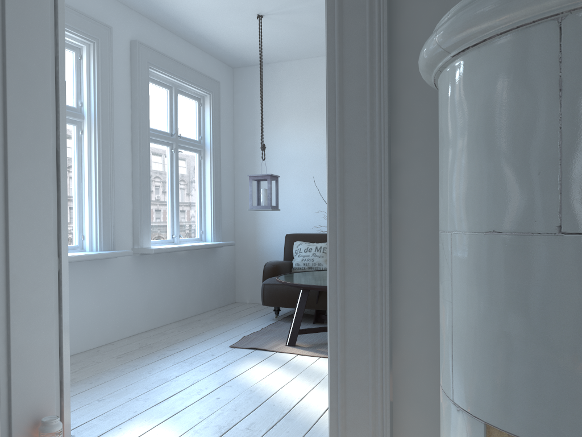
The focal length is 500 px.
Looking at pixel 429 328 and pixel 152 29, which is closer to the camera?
pixel 429 328

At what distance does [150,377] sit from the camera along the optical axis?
316 centimetres

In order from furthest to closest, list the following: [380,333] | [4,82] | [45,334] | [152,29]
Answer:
[152,29] → [45,334] → [4,82] → [380,333]

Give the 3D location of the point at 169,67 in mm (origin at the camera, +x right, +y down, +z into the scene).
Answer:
(-1147, -1507, 4741)

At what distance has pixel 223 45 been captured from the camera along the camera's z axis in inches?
208

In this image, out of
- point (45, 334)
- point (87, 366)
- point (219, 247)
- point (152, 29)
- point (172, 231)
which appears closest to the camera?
point (45, 334)

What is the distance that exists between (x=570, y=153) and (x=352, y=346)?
2.77ft

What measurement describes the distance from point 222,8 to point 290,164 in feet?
6.39

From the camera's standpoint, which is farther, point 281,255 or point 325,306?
point 281,255

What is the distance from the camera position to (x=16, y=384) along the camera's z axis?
6.47 ft

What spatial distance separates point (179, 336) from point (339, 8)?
344 cm

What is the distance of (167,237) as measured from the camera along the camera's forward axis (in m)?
4.95

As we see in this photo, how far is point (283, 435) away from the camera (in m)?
2.28

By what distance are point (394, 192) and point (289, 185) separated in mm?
4426

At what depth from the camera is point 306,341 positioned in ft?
13.3

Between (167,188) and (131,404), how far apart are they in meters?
2.65

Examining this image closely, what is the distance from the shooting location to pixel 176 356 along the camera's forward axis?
12.0ft

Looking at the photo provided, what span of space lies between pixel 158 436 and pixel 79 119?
255cm

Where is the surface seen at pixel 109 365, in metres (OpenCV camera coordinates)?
(-1.24, 0.94, 3.43)

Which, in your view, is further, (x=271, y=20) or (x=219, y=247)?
(x=219, y=247)

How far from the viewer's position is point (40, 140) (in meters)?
2.08

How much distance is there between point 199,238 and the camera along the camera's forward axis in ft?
17.9

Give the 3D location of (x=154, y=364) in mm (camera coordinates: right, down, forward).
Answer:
(-931, 934, 3447)
